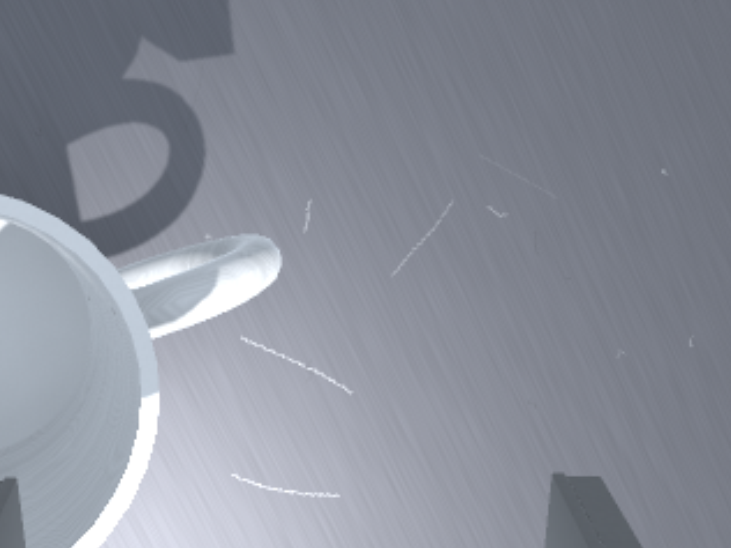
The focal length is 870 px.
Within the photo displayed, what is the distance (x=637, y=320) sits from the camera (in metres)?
0.304

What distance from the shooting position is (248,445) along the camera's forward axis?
9.96 inches

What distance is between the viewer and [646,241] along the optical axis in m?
0.304

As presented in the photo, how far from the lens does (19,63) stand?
0.730ft

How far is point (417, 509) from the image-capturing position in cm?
27.5

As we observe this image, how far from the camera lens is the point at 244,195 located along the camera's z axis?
9.80 inches

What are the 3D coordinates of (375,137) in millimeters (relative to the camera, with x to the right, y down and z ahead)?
(3, -42, 264)

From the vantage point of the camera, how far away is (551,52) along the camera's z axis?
0.941ft

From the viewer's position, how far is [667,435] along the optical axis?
1.017 feet

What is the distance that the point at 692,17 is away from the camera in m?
0.308

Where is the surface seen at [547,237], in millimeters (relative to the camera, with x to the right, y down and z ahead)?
(58, -12, 289)
